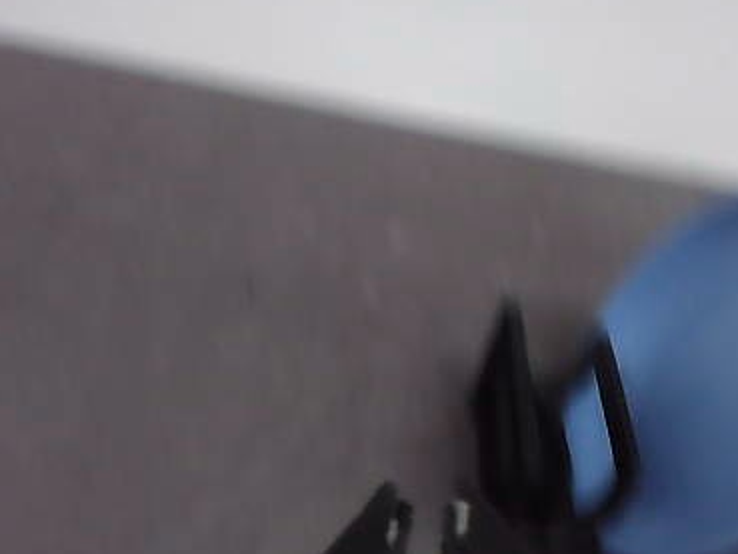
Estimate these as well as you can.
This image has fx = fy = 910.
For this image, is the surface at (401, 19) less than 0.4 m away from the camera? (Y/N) N
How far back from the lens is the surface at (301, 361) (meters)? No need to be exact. 0.54 m
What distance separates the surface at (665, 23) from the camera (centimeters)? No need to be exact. 75 cm
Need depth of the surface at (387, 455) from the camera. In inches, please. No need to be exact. 19 in
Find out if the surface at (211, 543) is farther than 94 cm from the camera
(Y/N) N
